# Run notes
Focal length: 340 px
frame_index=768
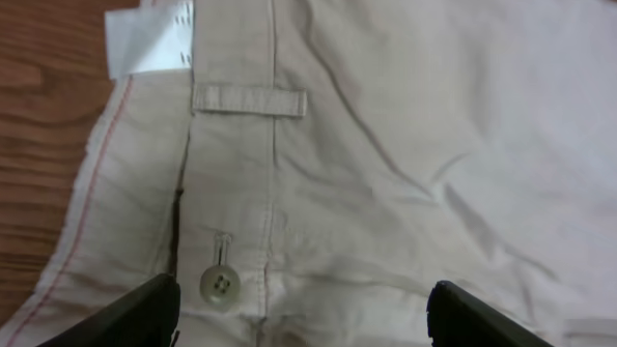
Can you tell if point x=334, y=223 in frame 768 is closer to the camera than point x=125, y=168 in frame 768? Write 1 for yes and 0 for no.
0
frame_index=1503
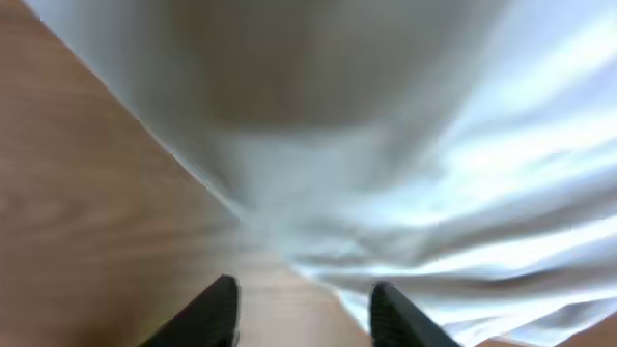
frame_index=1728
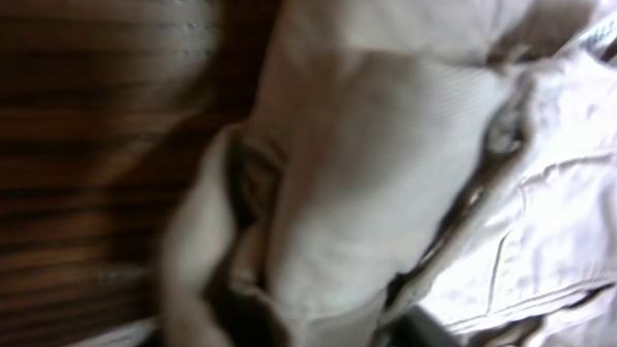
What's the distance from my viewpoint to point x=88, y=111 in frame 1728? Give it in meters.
0.070 m.
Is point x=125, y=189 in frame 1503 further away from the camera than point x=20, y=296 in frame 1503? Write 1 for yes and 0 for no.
0
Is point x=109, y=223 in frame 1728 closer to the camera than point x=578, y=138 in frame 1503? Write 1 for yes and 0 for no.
1
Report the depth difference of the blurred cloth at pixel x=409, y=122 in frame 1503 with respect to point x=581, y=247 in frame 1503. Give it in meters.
-0.041 m.
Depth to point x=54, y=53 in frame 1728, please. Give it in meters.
0.064 m.
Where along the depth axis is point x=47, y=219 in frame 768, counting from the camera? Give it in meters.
0.145 m.
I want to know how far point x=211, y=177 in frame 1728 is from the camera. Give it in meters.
0.080 m.
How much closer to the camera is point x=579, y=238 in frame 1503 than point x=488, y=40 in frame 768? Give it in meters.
0.056 m.
